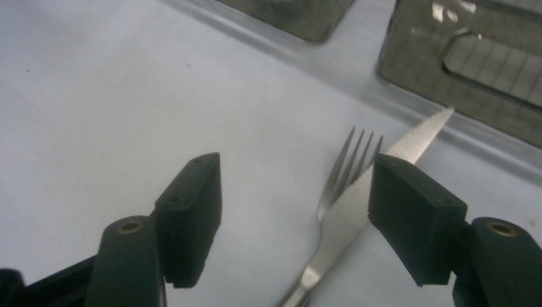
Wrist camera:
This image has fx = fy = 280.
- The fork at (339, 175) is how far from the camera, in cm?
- 17.6 centimetres
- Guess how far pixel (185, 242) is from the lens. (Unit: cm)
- 6.9 centimetres
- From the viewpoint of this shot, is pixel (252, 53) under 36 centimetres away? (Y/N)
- Y
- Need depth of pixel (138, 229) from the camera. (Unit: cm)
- 6.5 centimetres
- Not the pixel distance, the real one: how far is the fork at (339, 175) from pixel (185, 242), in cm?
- 12.5 centimetres
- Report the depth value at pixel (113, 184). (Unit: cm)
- 19.6 centimetres
